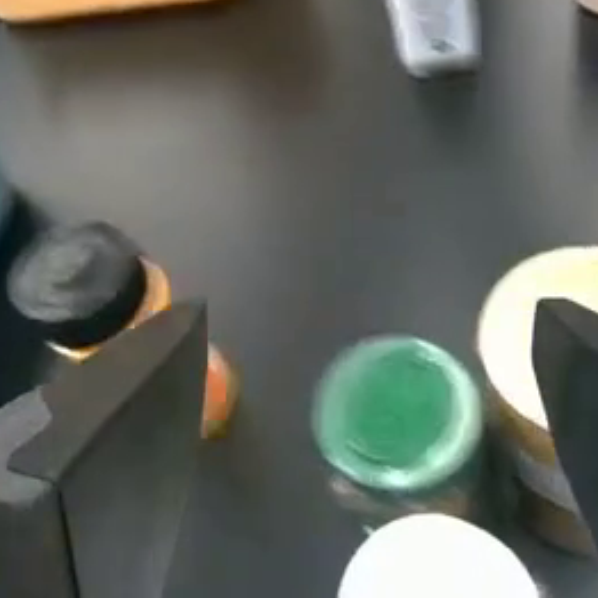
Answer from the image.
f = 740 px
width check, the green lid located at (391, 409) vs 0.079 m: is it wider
no
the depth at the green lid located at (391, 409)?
20.3 cm
